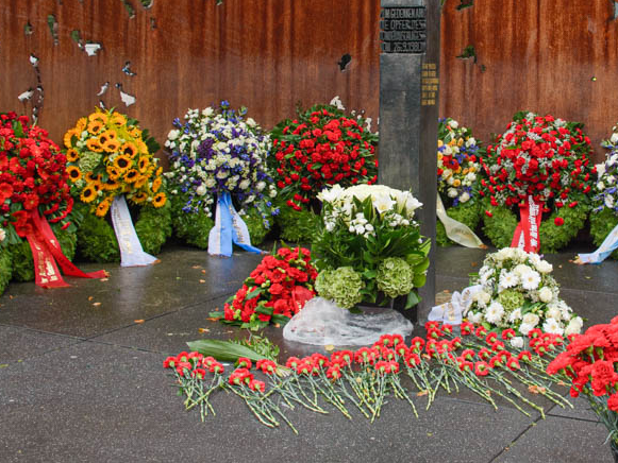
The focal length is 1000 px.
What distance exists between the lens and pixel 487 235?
27.6ft

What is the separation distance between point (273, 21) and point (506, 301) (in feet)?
14.2

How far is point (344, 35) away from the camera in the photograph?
903cm

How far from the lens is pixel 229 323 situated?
5.98m

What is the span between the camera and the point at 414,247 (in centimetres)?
551

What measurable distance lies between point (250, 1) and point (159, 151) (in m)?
1.56

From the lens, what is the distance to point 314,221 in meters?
8.32

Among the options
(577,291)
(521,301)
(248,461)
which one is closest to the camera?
(248,461)

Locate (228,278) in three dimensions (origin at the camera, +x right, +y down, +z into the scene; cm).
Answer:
(-57, 33, 733)

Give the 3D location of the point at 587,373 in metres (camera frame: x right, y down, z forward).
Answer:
(0.84, 0.43, 2.98)

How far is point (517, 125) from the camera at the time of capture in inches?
324

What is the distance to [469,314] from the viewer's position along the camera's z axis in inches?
225

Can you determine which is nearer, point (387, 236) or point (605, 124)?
point (387, 236)

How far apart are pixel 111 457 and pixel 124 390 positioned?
2.71 feet

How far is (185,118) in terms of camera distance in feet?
29.1

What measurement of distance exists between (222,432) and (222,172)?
424cm

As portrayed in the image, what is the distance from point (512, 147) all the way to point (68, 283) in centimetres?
356

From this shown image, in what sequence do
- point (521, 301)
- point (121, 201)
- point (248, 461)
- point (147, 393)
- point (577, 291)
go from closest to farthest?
point (248, 461), point (147, 393), point (521, 301), point (577, 291), point (121, 201)

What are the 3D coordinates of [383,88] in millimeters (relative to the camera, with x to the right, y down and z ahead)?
(437, -843, 5863)

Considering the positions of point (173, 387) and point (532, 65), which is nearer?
point (173, 387)

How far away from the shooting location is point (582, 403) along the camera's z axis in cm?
444

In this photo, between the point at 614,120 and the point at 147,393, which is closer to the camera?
the point at 147,393

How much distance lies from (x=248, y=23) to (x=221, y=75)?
0.53 metres
